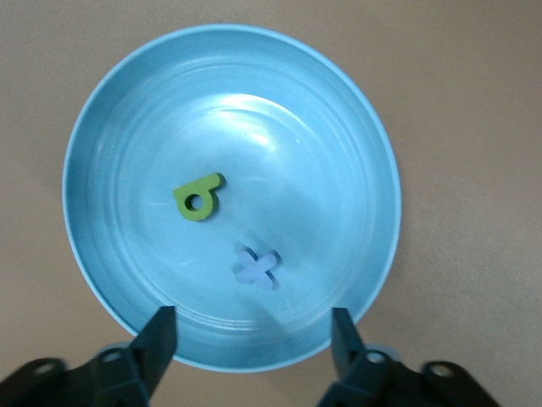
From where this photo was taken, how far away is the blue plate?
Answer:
176 mm.
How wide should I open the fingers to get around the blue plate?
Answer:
197 mm.
